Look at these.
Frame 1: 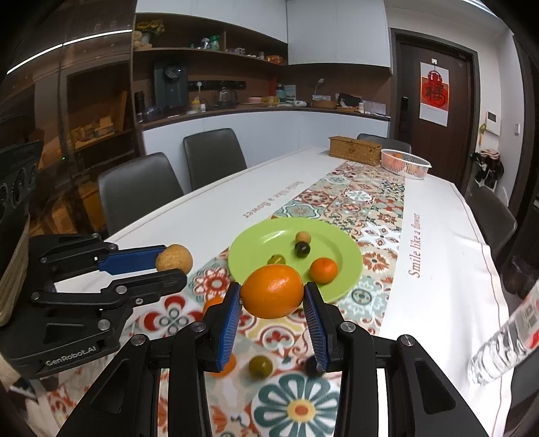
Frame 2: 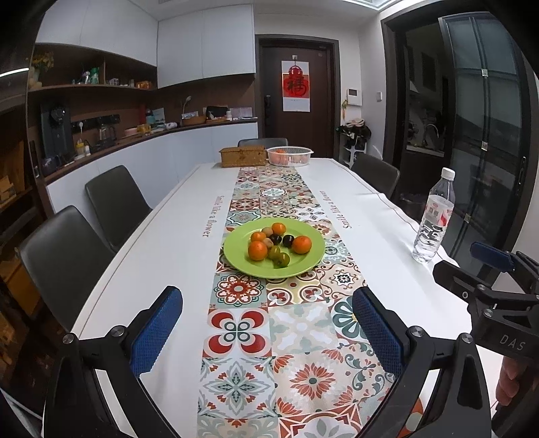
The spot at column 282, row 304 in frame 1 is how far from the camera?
10.7 centimeters or so.
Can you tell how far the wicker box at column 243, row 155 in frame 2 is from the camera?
Depth: 109.3 centimeters.
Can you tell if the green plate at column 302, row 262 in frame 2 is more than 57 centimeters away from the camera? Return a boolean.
false
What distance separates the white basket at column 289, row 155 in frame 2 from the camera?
About 104.1 centimeters.
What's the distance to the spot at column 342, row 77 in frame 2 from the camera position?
182.4 centimeters from the camera.
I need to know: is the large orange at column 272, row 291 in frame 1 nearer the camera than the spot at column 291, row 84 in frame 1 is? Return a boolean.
true
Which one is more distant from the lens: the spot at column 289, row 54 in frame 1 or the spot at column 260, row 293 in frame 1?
I'd go with the spot at column 289, row 54 in frame 1.
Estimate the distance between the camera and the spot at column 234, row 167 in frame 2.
It's roughly 112.2 centimeters from the lens.
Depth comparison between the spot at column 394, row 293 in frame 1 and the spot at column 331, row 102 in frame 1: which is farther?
It's the spot at column 331, row 102 in frame 1.
